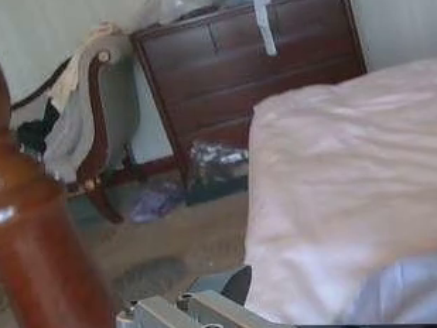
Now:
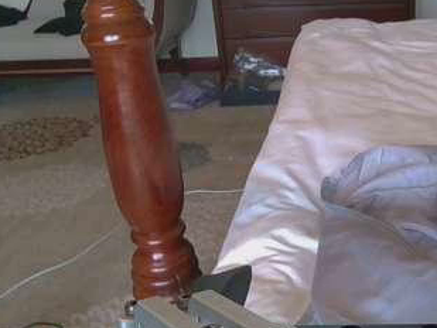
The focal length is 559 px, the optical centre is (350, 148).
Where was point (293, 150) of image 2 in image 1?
[283, 282]
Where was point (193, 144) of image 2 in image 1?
[166, 259]
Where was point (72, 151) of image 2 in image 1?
hidden
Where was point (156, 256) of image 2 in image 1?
out of view
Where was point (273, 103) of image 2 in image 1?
[243, 190]
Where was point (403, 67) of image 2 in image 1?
[380, 131]
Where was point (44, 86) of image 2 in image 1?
out of view
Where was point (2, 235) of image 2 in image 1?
out of view
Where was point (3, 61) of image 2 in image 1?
out of view
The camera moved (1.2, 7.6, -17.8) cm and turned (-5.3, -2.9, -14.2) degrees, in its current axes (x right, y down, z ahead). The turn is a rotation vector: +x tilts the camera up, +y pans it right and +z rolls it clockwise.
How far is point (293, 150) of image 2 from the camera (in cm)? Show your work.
In image 1: (283, 282)
Lens distortion: small
Without the rotation = (283, 282) rotated by (5.3, 2.9, 14.2) degrees = (288, 212)
Shift in y = 212 − 150 = 62 px
Pixels from centre = 212 − 148 = 64 px
Depth = (focal length × move down − pixels from centre × move ahead) / shift = (559 × 7.6 − 64 × (-17.8)) / 62 = (4248.4 − (-1139.2)) / 62 = 5387.6 / 62 = 86.9 cm
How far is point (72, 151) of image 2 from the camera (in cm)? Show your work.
In image 1: hidden, so can't triangulate
Depth by eye ≈ 251.5 cm
